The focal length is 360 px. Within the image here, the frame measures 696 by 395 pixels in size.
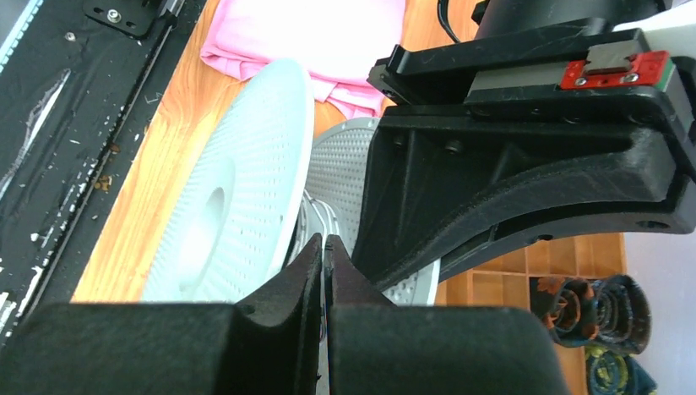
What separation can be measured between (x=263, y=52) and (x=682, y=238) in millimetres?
624

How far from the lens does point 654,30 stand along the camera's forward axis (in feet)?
0.260

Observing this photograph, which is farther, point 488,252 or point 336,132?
point 336,132

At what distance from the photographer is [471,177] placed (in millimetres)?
128

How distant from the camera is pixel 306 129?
0.123m

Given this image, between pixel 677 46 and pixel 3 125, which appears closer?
pixel 677 46

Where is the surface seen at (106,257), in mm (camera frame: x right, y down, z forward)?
(-255, 63, 376)

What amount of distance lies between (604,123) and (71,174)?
0.461 m

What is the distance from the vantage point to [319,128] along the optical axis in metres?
0.468

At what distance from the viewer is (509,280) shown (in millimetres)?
496

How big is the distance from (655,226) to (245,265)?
0.128m

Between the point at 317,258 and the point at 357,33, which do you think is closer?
the point at 317,258

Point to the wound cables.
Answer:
[311,222]

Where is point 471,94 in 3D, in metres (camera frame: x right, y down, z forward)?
(0.039, -0.032, 0.114)

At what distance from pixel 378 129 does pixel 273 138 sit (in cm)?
4.6

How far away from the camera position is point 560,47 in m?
0.094

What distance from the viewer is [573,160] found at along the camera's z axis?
0.093 m

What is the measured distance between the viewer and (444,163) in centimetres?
14.0
